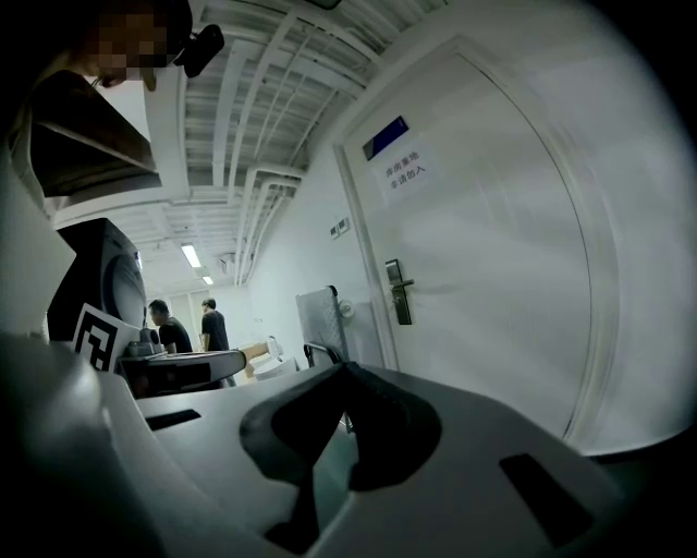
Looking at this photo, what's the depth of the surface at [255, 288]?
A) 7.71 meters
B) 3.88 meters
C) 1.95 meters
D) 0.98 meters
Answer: B
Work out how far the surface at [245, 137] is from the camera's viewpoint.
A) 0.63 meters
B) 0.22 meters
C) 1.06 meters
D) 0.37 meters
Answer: C
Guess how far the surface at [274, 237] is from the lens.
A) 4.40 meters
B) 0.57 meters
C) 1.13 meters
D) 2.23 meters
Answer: D
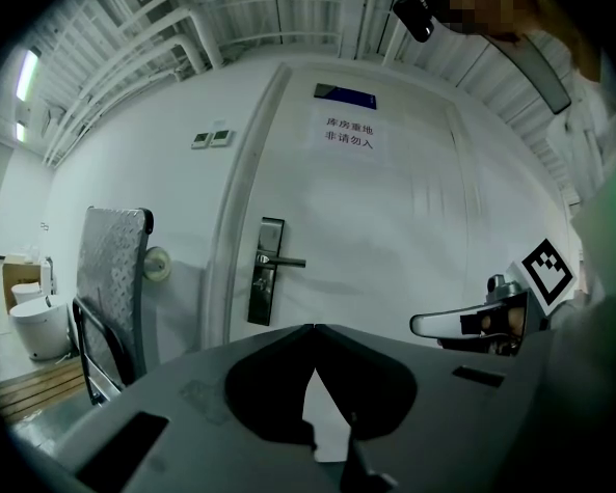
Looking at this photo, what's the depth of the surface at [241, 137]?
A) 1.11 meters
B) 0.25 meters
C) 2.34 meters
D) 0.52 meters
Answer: D
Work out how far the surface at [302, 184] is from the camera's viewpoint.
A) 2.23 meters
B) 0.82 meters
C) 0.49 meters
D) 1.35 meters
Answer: C
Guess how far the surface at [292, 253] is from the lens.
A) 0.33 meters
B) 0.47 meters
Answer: B
